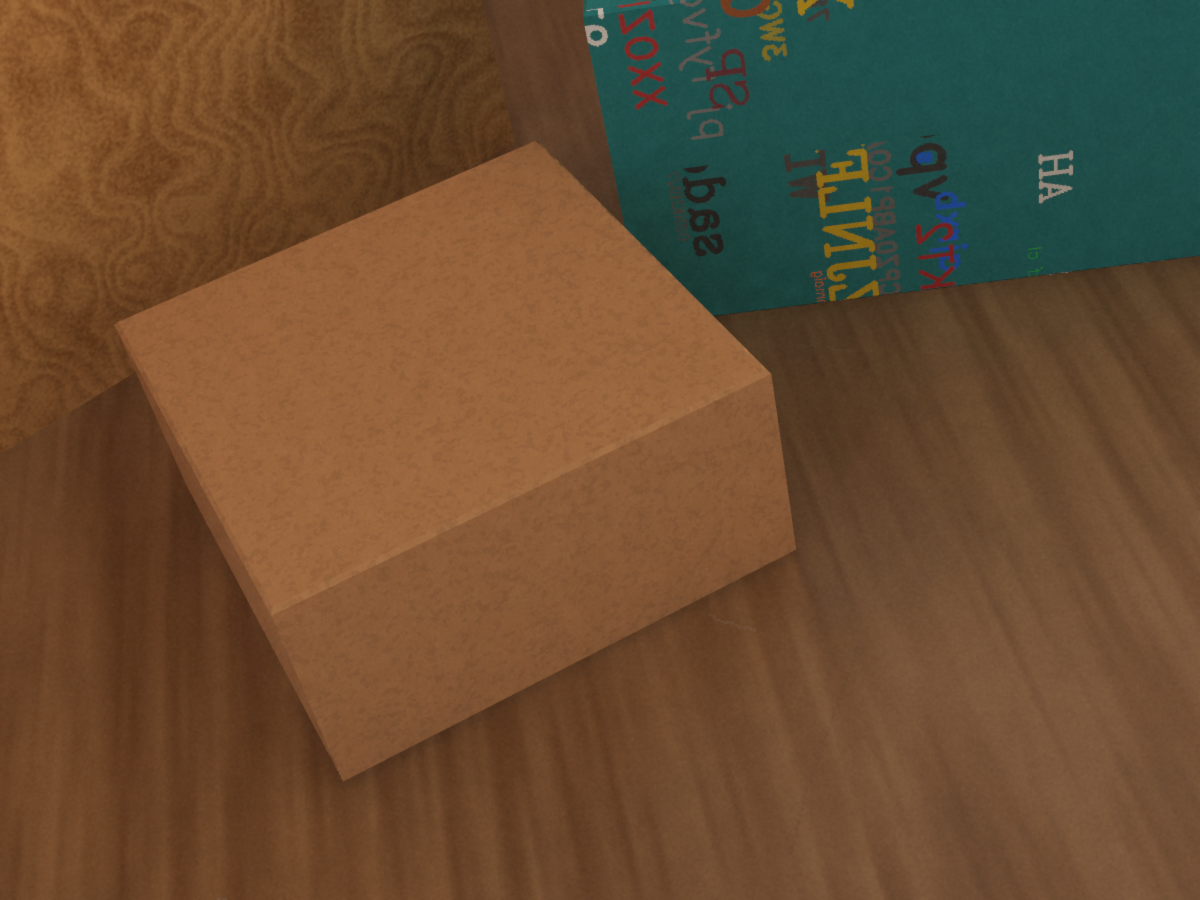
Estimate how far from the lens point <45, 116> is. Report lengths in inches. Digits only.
14.5
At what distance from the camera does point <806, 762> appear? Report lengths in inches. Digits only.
11.9
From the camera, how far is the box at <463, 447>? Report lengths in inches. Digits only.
12.0
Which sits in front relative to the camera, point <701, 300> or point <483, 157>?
point <701, 300>
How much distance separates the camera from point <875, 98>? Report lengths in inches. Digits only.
13.8
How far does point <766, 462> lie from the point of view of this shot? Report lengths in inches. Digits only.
12.5
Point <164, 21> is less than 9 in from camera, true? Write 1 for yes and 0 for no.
0
